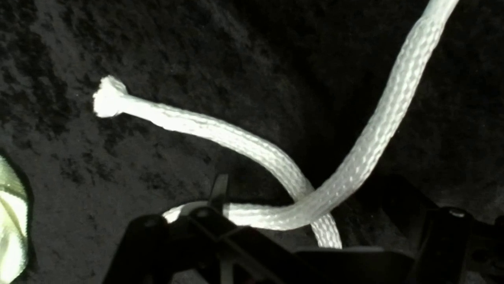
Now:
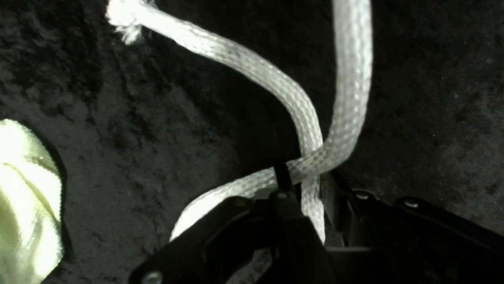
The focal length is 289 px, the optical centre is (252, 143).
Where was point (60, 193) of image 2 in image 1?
[26, 214]
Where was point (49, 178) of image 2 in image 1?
[16, 200]
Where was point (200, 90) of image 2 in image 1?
[146, 143]
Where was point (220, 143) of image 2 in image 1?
[162, 191]
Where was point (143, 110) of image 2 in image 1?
[99, 154]
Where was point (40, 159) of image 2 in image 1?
[7, 186]
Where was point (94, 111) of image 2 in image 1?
[57, 149]
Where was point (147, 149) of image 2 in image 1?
[99, 187]
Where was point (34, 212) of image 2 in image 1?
[2, 228]
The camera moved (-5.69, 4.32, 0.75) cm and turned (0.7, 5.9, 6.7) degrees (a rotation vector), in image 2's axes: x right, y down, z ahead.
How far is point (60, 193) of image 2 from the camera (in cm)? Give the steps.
Match in image 1: (26, 214)
Lens distortion: small
Corrected for the turn = (26, 214) rotated by (-0.7, -5.9, -6.7) degrees = (-16, 255)
Shift in x = -16 − 60 = -76 px
Pixels from centre = -16 − 252 = -268 px
Depth = (focal length × move right − pixels from centre × move ahead) ÷ shift = (289 × (-5.69) − (-268) × 0.75) ÷ (-76) = (-1644.41 − (-201)) ÷ (-76) = -1443.41 ÷ (-76) = 19.0 cm
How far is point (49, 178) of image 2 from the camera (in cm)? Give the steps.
Match in image 1: (16, 200)
Lens distortion: small
Corrected for the turn = (16, 200) rotated by (-0.7, -5.9, -6.7) degrees = (-29, 241)
Shift in x = -29 − 49 = -78 px
Pixels from centre = -29 − 252 = -281 px
Depth = (focal length × move right − pixels from centre × move ahead) ÷ shift = (289 × (-5.69) − (-281) × 0.75) ÷ (-78) = (-1644.41 − (-210.75)) ÷ (-78) = -1433.66 ÷ (-78) = 18.4 cm
